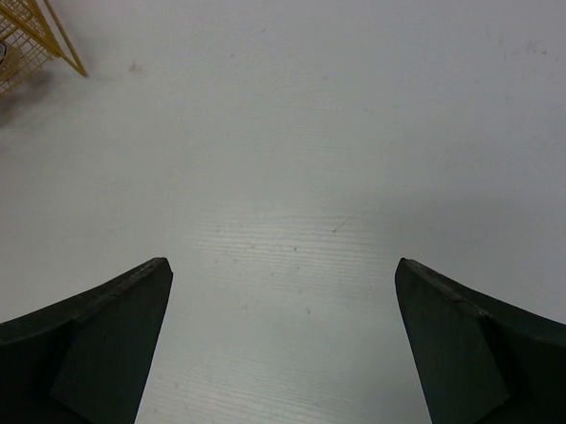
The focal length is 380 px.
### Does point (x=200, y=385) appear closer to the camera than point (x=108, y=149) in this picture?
yes

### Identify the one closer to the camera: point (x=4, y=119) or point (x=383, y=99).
point (x=383, y=99)

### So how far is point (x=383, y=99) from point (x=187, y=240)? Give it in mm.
211

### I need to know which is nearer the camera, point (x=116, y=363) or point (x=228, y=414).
point (x=116, y=363)

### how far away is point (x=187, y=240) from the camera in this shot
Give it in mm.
335

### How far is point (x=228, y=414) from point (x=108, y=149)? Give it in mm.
272

